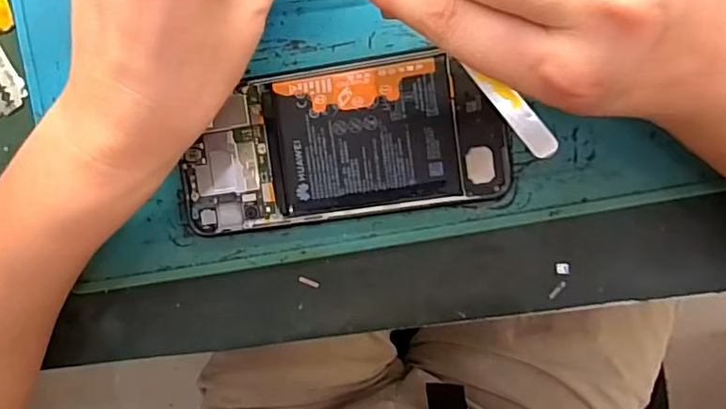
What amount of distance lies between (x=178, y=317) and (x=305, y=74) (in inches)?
5.56

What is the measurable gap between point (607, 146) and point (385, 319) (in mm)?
132

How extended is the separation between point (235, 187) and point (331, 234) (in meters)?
0.05

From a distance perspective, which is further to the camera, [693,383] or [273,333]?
[693,383]

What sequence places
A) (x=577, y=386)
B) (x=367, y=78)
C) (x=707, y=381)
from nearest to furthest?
(x=367, y=78), (x=577, y=386), (x=707, y=381)

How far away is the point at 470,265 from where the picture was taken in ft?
0.91

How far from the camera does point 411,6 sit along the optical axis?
19.5 cm

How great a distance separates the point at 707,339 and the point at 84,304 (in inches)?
42.36

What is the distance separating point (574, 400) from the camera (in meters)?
0.52

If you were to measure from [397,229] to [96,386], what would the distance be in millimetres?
999

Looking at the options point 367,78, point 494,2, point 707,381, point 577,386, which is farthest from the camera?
point 707,381

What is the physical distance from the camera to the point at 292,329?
28.0cm

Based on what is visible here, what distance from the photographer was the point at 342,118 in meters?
0.27

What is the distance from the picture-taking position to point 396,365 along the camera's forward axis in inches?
22.44

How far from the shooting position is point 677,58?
0.20 metres

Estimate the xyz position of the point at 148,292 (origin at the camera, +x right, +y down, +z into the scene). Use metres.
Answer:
(-0.114, 0.047, 0.278)

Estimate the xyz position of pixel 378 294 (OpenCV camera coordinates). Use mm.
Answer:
(6, 45, 280)

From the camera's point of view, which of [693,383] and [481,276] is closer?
[481,276]

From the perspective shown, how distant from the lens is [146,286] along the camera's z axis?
278mm

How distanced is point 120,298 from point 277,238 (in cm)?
9.3

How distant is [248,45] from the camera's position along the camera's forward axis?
0.21 metres

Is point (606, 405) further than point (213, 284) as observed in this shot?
Yes

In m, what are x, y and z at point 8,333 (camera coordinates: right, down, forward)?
(-0.156, 0.057, 0.222)
